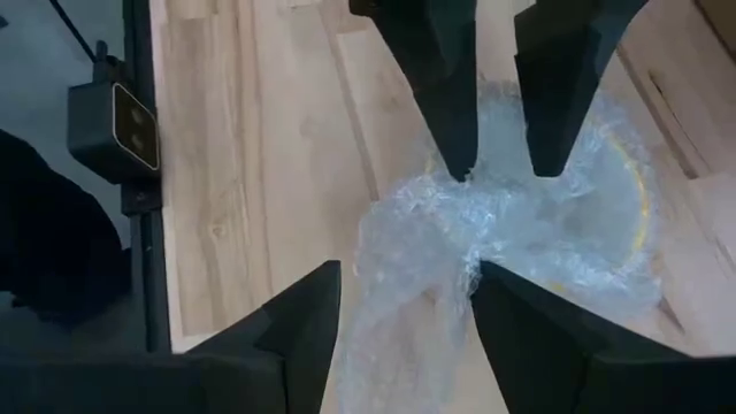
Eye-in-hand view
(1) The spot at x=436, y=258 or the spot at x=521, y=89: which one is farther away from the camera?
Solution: I'd go with the spot at x=521, y=89.
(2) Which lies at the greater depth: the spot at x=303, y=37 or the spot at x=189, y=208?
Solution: The spot at x=303, y=37 is further away.
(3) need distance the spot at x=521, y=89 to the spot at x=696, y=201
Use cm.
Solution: Just about 20.5 centimeters.
